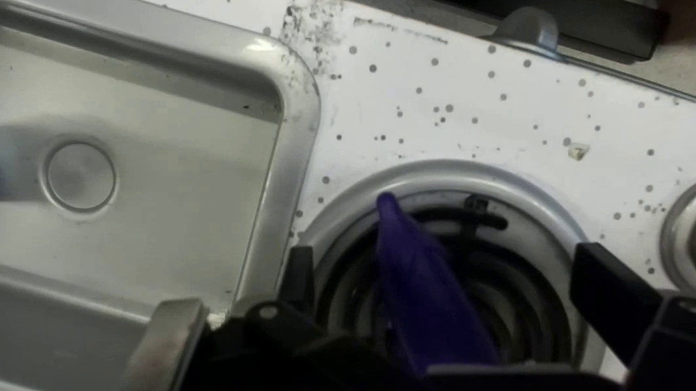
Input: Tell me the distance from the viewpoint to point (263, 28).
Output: 7.7 inches
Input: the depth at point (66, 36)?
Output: 10.2 inches
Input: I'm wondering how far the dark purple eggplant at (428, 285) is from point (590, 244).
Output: 2.2 inches
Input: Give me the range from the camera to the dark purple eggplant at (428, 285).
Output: 6.0 inches
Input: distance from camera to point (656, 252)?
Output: 7.6 inches
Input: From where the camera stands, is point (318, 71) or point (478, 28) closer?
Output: point (318, 71)
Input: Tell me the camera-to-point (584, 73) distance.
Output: 7.4 inches
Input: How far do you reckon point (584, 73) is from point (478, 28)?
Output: 22.8 inches
